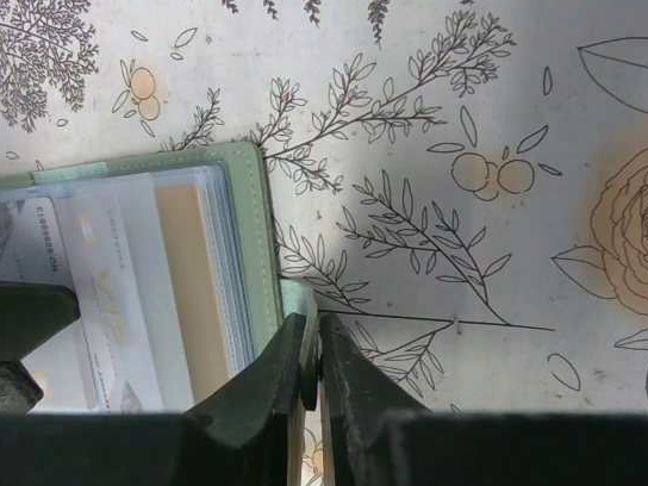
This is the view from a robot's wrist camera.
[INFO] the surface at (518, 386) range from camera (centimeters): 13.2
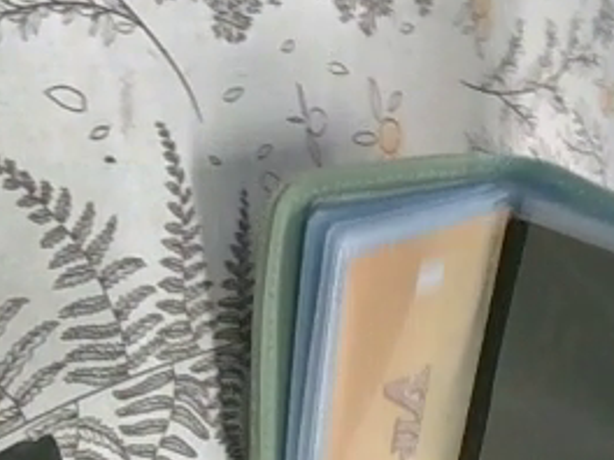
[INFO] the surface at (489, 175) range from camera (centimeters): 22.5
